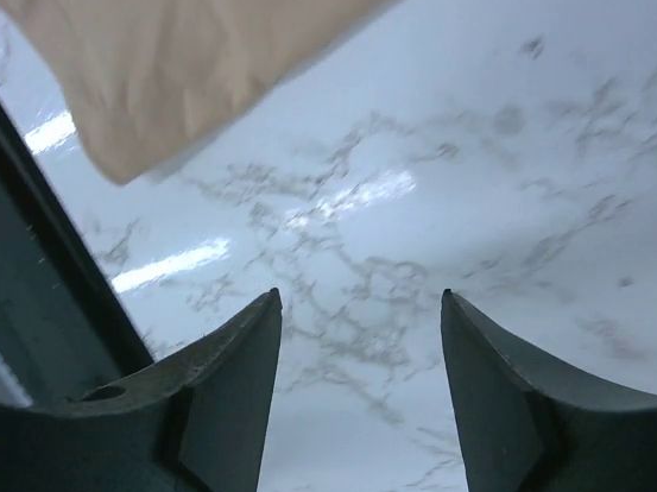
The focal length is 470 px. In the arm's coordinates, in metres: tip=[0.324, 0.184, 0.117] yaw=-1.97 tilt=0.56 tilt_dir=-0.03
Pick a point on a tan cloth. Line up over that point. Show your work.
Tan cloth: pixel (160, 45)
Spot straight below the gripper: (404, 217)
Error right in the image ≈ -0.124 m
Error up in the image ≈ 0.085 m
Image right, in the arm's axes = (cos(yaw), sin(yaw)) = (cos(-1.97), sin(-1.97)) = (-0.389, -0.921)
Image up, in the arm's axes = (-sin(yaw), cos(yaw)) = (0.921, -0.389)
Move = error right × image right + error up × image up = -0.124 × (-0.389, -0.921) + 0.085 × (0.921, -0.389) = (0.127, 0.081) m
New position = tip + move = (0.324, 0.184) + (0.127, 0.081) = (0.451, 0.265) m
Distance to move = √(0.127² + 0.081²) = 0.151 m
Lined up before the move (within 0.02 m)? 0.151 ≥ 0.02, so no
